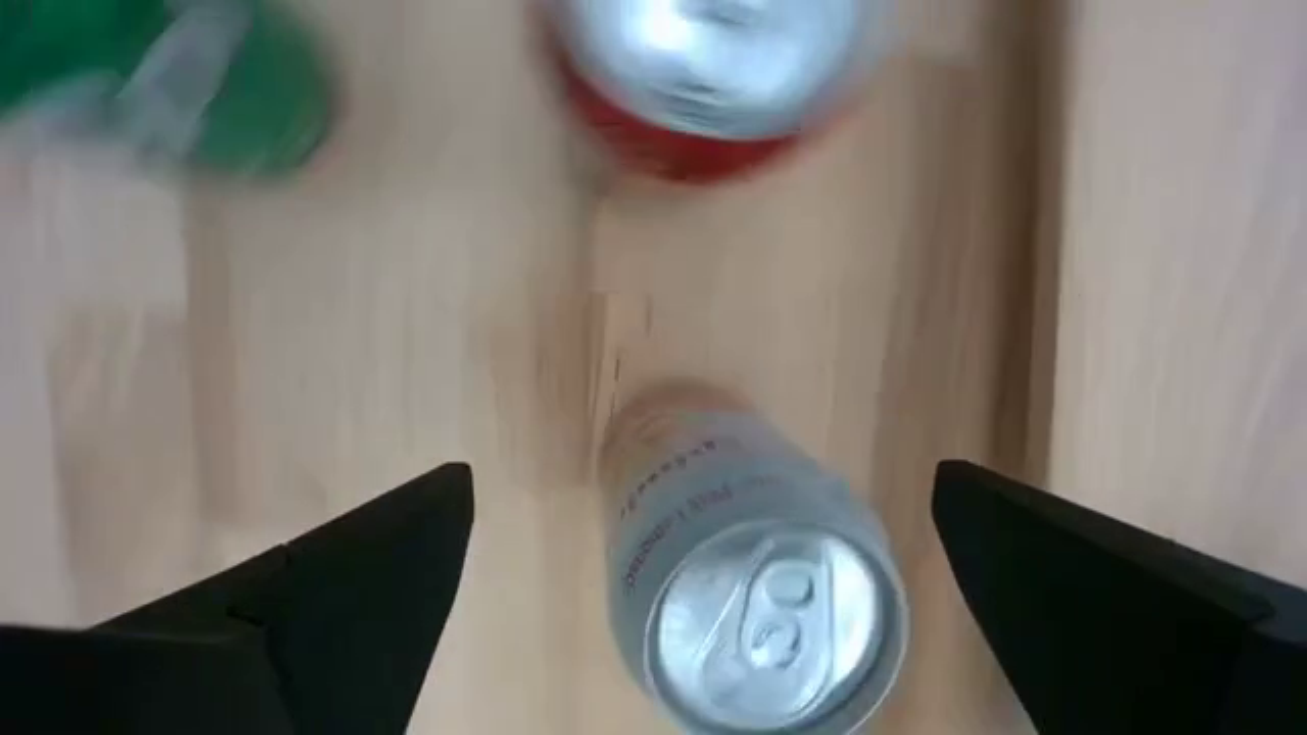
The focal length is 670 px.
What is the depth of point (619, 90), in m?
0.108
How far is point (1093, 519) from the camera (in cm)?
8.2
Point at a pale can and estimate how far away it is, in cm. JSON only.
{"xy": [756, 582], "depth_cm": 12.4}
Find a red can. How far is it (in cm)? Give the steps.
Position in the image: (701, 78)
Edges: (566, 91), (848, 91)
Size in pixels = 848 − 566 = 282 px
Physical size ≈ 4.9 cm
Depth = focal length × physical size / size in pixels = 670 × 4.9 / 282 = 11.6 cm
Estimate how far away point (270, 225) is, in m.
0.219
